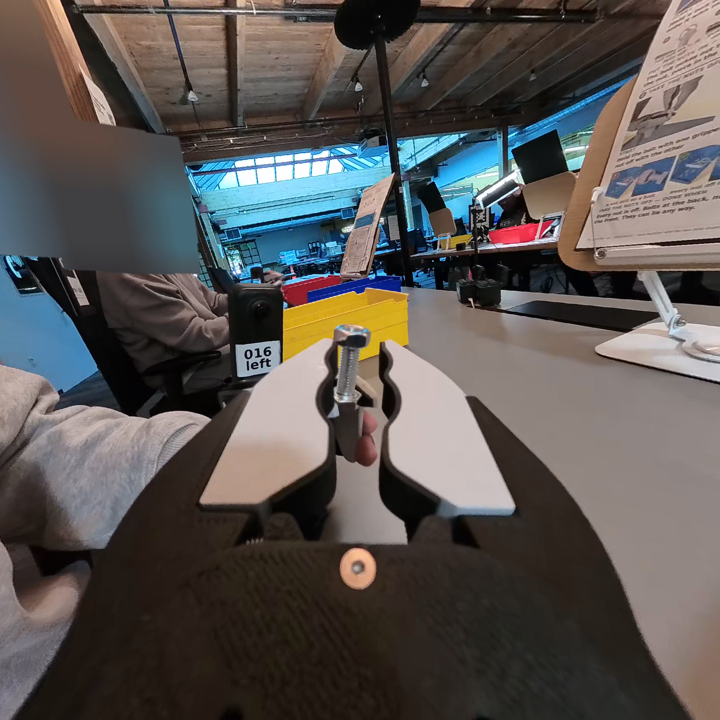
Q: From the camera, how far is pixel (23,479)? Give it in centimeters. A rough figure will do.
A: 26
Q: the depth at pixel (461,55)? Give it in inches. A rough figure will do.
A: 188
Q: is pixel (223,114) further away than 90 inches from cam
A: yes
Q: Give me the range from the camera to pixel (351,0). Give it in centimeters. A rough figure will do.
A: 133
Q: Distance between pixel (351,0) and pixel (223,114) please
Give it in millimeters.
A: 4733
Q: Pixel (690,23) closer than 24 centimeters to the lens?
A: no
